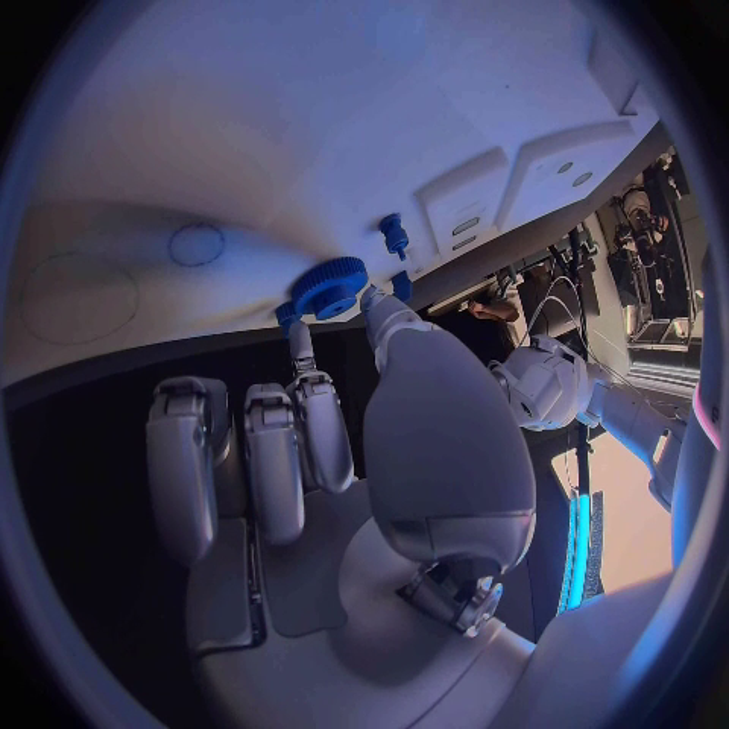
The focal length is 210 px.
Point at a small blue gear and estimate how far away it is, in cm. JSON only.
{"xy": [327, 289], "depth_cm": 14.0}
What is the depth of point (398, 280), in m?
0.214
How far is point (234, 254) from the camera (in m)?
0.080
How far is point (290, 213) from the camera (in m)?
0.077
